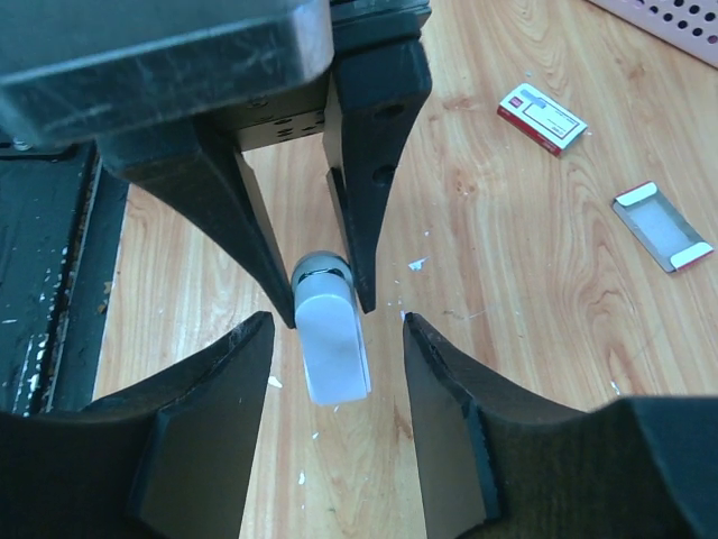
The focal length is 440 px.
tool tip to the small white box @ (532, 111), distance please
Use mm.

319

